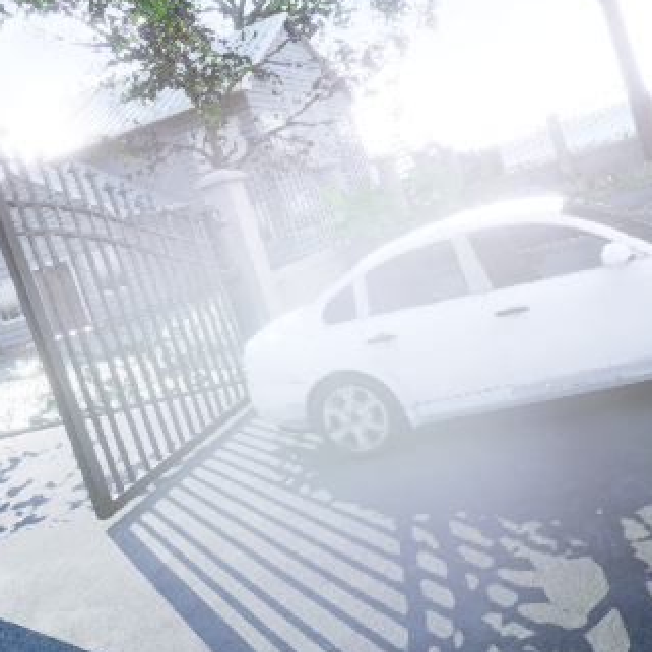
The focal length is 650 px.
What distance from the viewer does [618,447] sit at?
371 centimetres

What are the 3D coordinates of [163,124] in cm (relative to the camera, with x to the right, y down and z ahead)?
(-542, -698, 2242)

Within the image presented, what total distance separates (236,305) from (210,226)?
0.93 meters

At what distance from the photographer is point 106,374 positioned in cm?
1213

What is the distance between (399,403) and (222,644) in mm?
1892

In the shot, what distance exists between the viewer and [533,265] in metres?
5.62

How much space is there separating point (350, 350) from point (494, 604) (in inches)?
82.9

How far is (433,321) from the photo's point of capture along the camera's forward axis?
437 cm

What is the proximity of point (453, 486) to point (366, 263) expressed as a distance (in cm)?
164

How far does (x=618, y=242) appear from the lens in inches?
153

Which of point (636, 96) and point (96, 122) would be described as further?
point (96, 122)

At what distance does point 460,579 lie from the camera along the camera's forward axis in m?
3.15

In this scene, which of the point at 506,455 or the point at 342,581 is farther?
the point at 506,455

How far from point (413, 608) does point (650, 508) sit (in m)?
1.21

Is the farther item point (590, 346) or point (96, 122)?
point (96, 122)

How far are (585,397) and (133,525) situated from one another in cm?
346

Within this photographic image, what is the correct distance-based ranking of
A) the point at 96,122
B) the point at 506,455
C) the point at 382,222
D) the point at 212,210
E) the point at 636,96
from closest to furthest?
the point at 506,455 → the point at 212,210 → the point at 382,222 → the point at 636,96 → the point at 96,122

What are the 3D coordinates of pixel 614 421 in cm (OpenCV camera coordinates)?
(185, 60, 403)

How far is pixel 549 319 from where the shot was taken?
13.3 ft

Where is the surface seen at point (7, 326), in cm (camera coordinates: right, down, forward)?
(-1025, -23, 2327)

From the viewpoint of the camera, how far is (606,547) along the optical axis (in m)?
2.94

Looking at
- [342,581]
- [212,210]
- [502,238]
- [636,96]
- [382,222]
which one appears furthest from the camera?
[636,96]

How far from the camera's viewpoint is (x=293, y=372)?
4.90m
